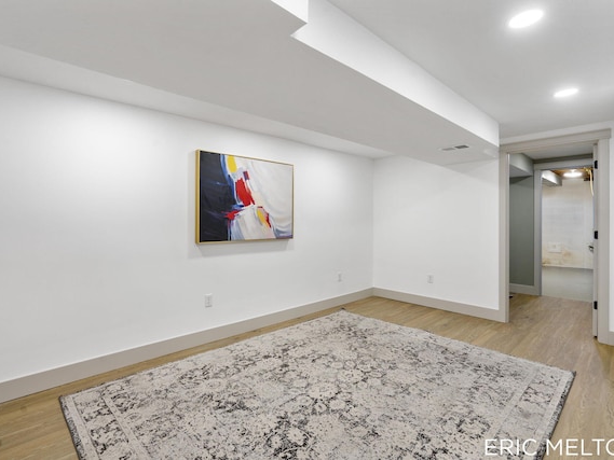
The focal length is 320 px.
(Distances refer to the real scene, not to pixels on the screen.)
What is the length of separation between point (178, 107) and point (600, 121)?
4.46 metres

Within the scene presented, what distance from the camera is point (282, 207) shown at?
4186mm

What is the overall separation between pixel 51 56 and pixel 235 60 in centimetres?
92

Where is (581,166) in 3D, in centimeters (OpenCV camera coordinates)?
(450, -104, 528)

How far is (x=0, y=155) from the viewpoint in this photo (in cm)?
235

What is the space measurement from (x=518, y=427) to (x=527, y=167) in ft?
16.5

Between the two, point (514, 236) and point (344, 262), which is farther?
point (514, 236)

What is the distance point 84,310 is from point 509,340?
14.0ft

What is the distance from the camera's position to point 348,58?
175 centimetres

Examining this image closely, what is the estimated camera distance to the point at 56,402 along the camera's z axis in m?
2.33

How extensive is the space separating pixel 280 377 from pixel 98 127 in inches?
105

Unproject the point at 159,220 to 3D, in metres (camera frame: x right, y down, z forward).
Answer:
(-1.46, -0.10, 3.16)

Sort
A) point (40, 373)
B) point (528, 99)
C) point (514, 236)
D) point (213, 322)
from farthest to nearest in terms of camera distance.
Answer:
point (514, 236)
point (213, 322)
point (528, 99)
point (40, 373)

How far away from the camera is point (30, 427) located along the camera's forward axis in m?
2.06

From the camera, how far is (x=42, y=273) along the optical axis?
2.53 m

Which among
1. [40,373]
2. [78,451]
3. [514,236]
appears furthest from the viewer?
[514,236]

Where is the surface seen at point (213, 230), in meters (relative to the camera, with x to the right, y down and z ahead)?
(-1.03, 0.00, 3.50)

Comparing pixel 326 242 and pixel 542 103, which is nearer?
pixel 542 103

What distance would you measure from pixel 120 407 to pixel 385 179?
4.76 meters

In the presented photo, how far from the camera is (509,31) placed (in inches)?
75.0

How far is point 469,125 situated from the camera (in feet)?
9.92

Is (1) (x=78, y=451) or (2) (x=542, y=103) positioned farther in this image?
(2) (x=542, y=103)

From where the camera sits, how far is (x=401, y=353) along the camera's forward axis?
10.4 feet
